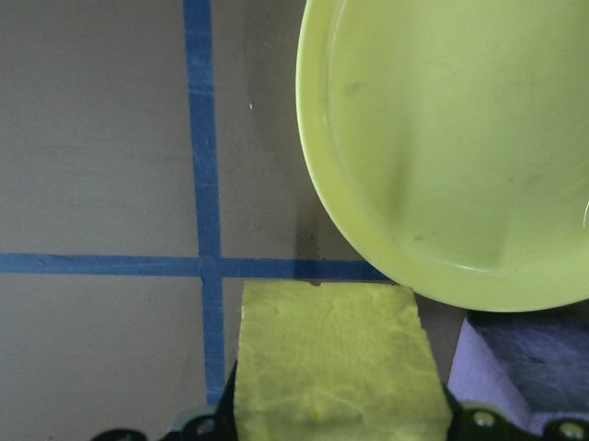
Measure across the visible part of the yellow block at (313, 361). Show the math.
Physical size ≈ 5.8 cm
Edge pixels: (238, 361), (433, 361)
Size in the image = 433 − 238 = 195 px
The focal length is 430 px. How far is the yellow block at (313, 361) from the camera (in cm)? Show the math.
Distance = focal length × physical size ÷ size in the image = 430 × 5.8 ÷ 195 = 12.8 cm
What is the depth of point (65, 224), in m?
0.187
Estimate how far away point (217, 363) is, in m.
0.217
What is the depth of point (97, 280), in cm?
19.8
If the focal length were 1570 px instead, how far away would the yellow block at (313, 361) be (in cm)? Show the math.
Distance = focal length × physical size ÷ size in the image = 1570 × 5.8 ÷ 195 = 46.7 cm
